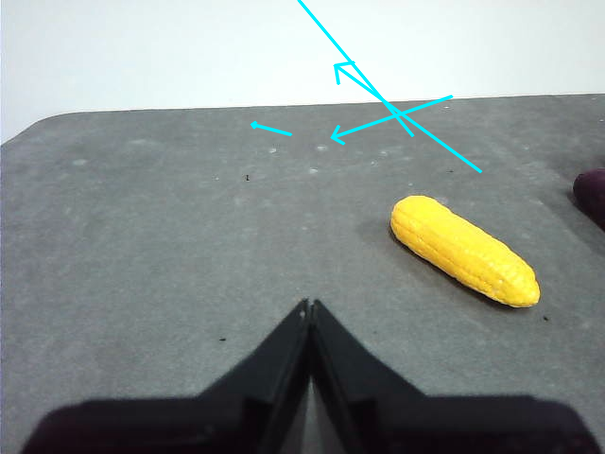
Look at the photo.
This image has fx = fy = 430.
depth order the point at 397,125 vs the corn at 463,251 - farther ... The point at 397,125
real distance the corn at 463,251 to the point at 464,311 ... 4.3 centimetres
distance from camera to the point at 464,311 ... 30.0 centimetres
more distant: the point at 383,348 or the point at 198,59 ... The point at 198,59
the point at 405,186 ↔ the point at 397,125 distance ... 20.2 centimetres
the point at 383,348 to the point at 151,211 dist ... 27.5 centimetres
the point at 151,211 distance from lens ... 43.1 centimetres
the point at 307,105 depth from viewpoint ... 73.7 centimetres
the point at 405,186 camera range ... 46.7 centimetres
